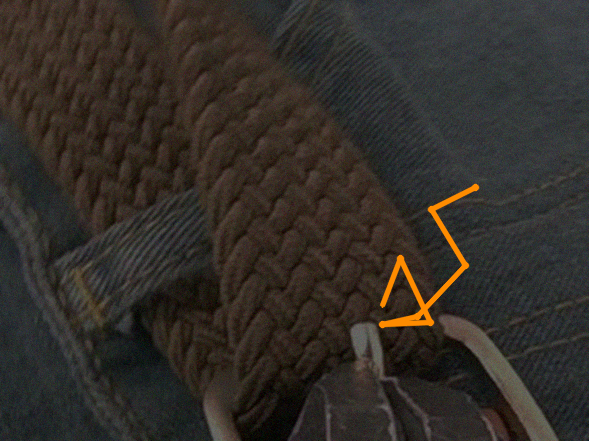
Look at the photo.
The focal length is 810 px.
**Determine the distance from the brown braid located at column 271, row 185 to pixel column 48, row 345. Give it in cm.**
4.3 cm

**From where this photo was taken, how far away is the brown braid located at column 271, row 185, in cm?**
11.2 cm

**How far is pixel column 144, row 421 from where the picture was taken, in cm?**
11.3 cm

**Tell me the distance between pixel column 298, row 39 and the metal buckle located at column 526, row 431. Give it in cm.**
10.3 cm

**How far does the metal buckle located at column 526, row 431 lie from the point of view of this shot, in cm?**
10.1 cm

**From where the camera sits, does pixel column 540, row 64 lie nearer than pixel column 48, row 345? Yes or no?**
No

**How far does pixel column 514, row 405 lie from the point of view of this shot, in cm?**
10.5 cm

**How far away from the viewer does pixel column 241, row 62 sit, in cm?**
12.6 cm

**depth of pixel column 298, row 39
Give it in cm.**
17.6 cm

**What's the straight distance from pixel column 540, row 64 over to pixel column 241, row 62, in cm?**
8.6 cm

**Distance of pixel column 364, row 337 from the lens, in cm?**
10.1 cm

